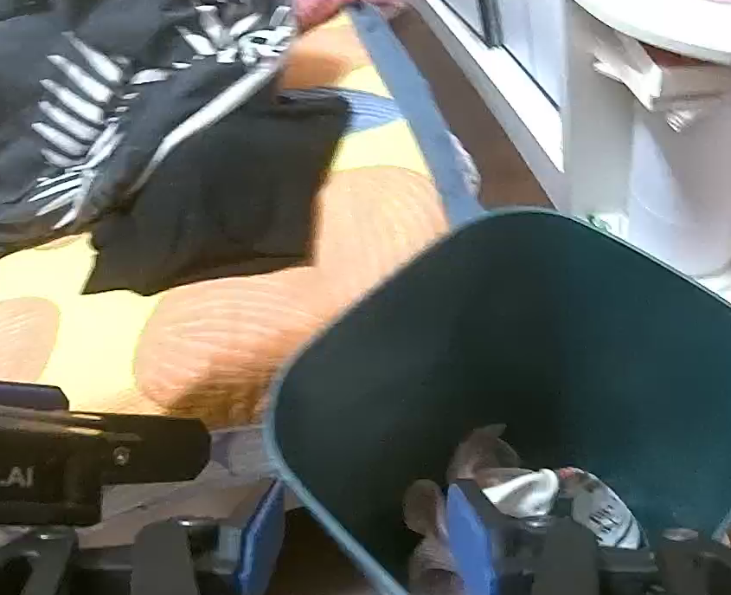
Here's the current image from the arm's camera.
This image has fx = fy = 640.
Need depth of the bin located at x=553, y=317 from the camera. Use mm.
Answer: 425 mm
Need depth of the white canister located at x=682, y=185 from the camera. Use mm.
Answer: 768 mm
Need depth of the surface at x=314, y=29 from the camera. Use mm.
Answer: 754 mm
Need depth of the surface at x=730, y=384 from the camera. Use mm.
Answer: 322 mm
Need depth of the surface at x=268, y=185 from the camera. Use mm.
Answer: 509 mm
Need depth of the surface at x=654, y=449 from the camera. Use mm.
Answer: 413 mm
